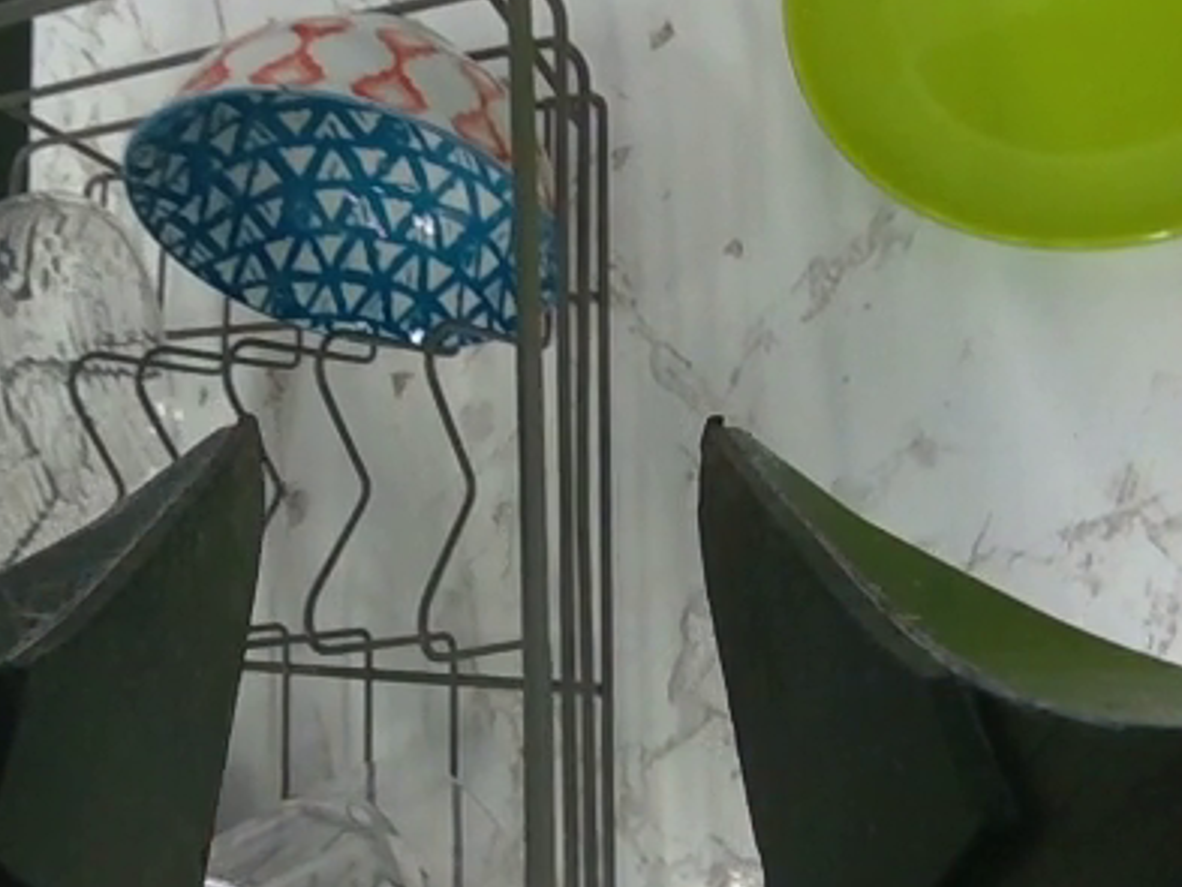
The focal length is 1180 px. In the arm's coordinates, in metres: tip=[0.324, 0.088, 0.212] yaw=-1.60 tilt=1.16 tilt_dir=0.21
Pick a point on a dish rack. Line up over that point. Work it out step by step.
Dish rack: at (434, 590)
Where the gripper would land: (834, 513)
Error right in the picture ≈ -0.125 m
Error up in the picture ≈ -0.020 m
Picture right, in the arm's axes = (cos(yaw), sin(yaw)) = (cos(-1.60), sin(-1.60)) = (-0.029, -1.000)
Picture up, in the arm's axes = (-sin(yaw), cos(yaw)) = (1.000, -0.029)
Move = error right × picture right + error up × picture up = -0.125 × (-0.029, -1.000) + (-0.020) × (1.000, -0.029) = (-0.016, 0.126) m
New position = tip + move = (0.324, 0.088) + (-0.016, 0.126) = (0.308, 0.214) m
Distance to move = √((-0.016)² + 0.126²) = 0.127 m
Lined up before moving (within 0.02 m)? 0.127 ≥ 0.02, so no
